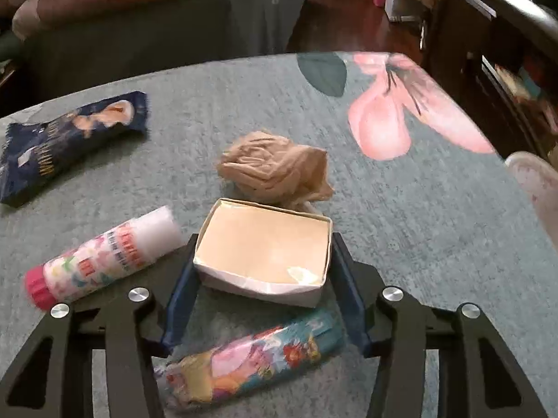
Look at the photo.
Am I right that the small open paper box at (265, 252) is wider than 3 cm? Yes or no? Yes
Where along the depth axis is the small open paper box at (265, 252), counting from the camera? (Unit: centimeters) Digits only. 10.4
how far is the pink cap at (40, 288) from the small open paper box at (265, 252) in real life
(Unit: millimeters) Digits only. 108
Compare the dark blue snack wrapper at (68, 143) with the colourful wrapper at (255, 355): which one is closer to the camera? colourful wrapper
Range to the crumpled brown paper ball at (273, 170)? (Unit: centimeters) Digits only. 11.9
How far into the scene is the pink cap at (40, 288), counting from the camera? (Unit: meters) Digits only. 0.089
